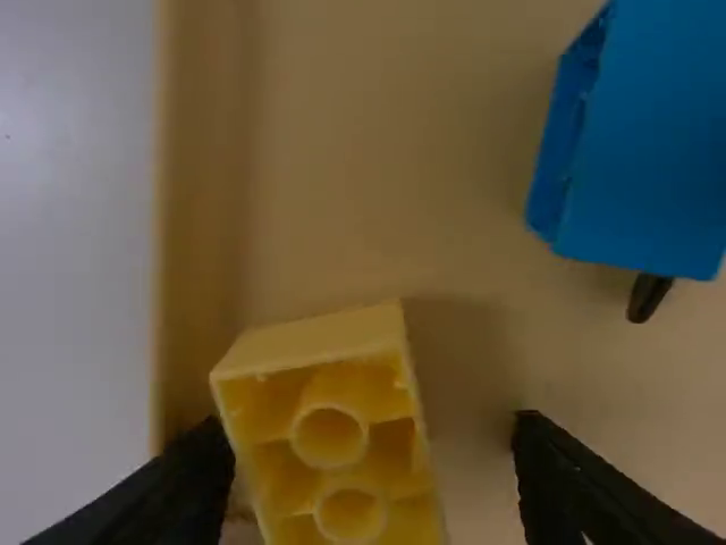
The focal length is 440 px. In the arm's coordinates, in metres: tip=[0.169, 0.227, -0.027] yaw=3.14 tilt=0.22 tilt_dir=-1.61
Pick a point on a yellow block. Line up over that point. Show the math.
Yellow block: pixel (330, 436)
Where the gripper would land: (374, 437)
Offset right in the picture: about -0.008 m
Offset up in the picture: about 0.011 m
Picture right, in the arm's axes = (cos(yaw), sin(yaw)) = (cos(3.14), sin(3.14)) = (-1.000, 0.002)
Picture up, in the arm's axes = (-sin(yaw), cos(yaw)) = (-0.002, -1.000)
Move = offset right * picture right + offset up * picture up = -0.008 * (-1.000, 0.002) + 0.011 * (-0.002, -1.000) = (0.008, -0.011) m
New position = tip + move = (0.169, 0.227) + (0.008, -0.011) = (0.177, 0.216) m
Distance to move = sqrt(0.008^2 + (-0.011)^2) = 0.014 m
Lined up already (within 0.02 m)? 0.014 < 0.02, so yes
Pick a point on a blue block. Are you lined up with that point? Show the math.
Blue block: pixel (647, 136)
Where the gripper would land: (374, 437)
Offset right in the picture: about 0.034 m
Offset up in the picture: about 0.060 m
Picture right, in the arm's axes = (cos(yaw), sin(yaw)) = (cos(3.14), sin(3.14)) = (-1.000, 0.002)
Picture up, in the arm's axes = (-sin(yaw), cos(yaw)) = (-0.002, -1.000)
Move = offset right * picture right + offset up * picture up = 0.034 * (-1.000, 0.002) + 0.060 * (-0.002, -1.000) = (-0.034, -0.060) m
New position = tip + move = (0.169, 0.227) + (-0.034, -0.060) = (0.135, 0.167) m
Distance to move = sqrt((-0.034)^2 + (-0.060)^2) = 0.069 m
Lined up (within 0.02 m)? 0.069 >= 0.02, so no
